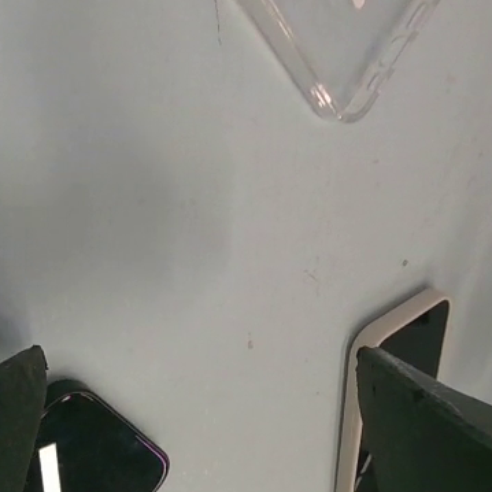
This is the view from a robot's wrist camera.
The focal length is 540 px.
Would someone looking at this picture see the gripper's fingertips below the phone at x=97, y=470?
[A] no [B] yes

A

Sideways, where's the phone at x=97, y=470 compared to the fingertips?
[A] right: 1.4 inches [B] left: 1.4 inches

B

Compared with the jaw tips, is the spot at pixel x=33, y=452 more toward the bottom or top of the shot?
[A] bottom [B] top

A

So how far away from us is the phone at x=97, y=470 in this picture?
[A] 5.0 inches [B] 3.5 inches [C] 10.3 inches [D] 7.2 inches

D

